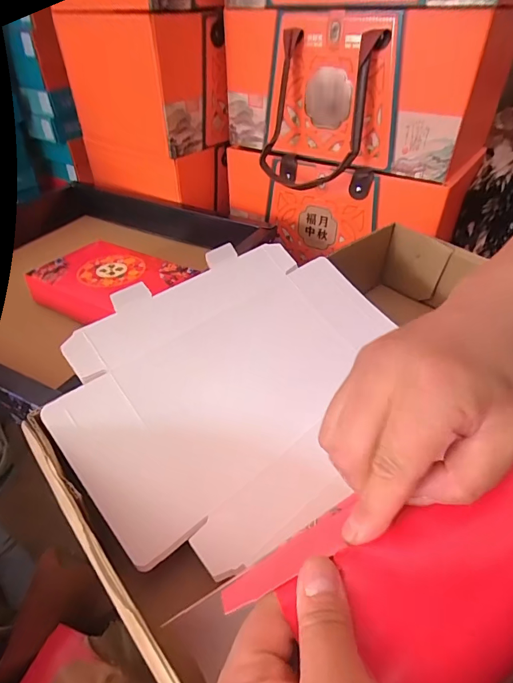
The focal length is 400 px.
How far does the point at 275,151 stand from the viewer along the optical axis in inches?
25.59

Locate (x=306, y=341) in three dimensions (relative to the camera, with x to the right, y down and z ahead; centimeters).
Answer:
(4.6, 0.0, 37.7)

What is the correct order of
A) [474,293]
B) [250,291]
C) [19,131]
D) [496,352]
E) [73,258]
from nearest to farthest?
[496,352] → [474,293] → [250,291] → [73,258] → [19,131]

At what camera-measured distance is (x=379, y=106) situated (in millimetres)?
547

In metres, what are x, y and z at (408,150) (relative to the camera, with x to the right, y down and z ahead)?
(0.203, -0.256, 0.549)

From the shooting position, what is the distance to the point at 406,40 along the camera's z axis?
1.617 ft

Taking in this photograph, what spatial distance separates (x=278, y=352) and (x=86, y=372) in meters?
0.16

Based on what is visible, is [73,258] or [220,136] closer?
[73,258]

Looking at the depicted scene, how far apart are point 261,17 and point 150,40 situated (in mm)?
155

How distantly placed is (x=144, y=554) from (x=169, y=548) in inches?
0.65

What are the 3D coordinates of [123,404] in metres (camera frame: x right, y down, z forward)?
(-0.099, 0.047, 0.298)

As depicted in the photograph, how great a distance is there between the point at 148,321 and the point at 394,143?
1.441 ft

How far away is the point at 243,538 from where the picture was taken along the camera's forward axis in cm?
28.0

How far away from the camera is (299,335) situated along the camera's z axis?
1.241ft

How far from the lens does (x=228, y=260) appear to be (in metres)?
0.39

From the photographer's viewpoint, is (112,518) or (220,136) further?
(220,136)

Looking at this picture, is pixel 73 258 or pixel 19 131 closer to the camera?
pixel 73 258

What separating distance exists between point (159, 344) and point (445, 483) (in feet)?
0.77

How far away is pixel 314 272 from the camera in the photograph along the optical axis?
414mm

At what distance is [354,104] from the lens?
54.6 cm

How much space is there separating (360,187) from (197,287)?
362mm

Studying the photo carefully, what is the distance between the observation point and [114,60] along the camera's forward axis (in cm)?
60.1

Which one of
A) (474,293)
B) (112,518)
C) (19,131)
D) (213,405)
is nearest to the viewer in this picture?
(474,293)
